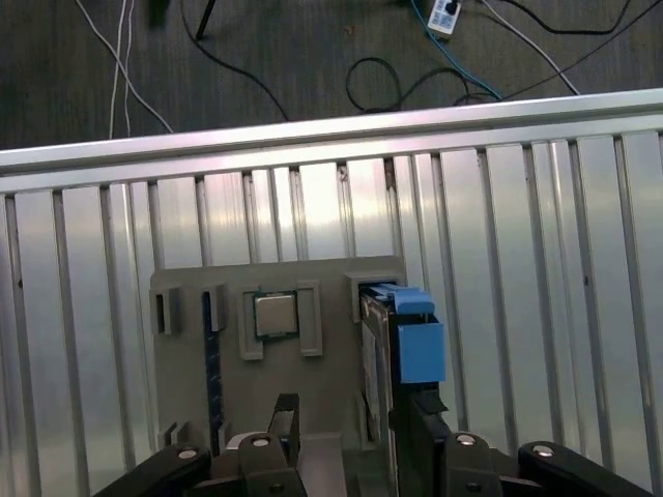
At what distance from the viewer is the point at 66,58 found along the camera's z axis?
1194mm

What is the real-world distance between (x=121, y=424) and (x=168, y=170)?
215mm

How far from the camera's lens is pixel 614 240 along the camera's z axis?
1.147 feet

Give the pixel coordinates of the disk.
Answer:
(377, 351)

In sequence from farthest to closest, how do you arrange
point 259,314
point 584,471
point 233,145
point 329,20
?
point 329,20 > point 233,145 > point 259,314 > point 584,471

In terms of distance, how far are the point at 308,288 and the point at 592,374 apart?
253 millimetres

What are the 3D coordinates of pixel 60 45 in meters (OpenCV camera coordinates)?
(-0.789, -0.612, 1.195)

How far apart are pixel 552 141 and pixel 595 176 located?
4.8cm

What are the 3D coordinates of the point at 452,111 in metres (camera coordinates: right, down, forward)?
(0.105, -0.121, 0.348)

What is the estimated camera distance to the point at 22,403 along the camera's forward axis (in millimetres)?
339

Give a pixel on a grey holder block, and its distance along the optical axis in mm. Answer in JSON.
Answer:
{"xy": [185, 362], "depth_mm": 332}

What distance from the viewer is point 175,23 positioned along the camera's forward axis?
1.196m

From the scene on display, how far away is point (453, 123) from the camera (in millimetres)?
349

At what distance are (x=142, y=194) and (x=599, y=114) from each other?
398 mm

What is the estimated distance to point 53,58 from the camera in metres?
1.194

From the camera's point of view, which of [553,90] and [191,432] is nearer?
[191,432]

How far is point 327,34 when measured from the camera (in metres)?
1.202

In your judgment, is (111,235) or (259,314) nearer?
(259,314)

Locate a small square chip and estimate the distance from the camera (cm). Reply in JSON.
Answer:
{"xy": [277, 315], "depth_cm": 32.5}

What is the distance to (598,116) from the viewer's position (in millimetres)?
355
